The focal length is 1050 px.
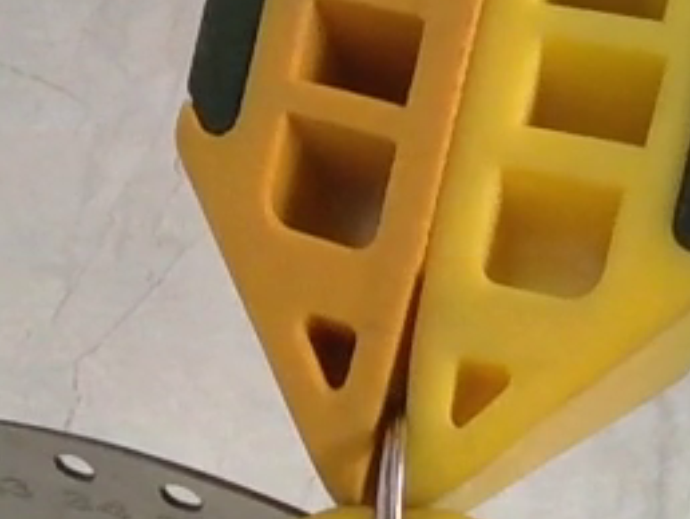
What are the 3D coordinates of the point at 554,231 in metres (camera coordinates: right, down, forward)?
(0.018, -0.003, 0.091)

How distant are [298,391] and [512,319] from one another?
0.020 metres

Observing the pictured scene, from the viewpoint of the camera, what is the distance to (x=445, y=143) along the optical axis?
0.289ft

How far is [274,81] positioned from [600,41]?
0.028m

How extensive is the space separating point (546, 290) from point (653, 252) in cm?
1.3

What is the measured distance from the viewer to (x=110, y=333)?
348 millimetres

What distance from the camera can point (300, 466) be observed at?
0.344 metres

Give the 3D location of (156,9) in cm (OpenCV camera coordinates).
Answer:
(-8.1, -10.8, 44.7)

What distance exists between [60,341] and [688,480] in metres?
0.236

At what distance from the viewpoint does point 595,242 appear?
89mm

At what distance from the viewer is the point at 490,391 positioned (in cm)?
9.0

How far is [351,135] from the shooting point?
0.299 feet

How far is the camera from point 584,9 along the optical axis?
0.095 m

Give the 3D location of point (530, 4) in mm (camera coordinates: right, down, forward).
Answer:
(16, -22, 87)

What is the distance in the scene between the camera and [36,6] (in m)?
0.422

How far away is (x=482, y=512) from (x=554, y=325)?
28.4cm

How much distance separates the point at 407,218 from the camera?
89 mm
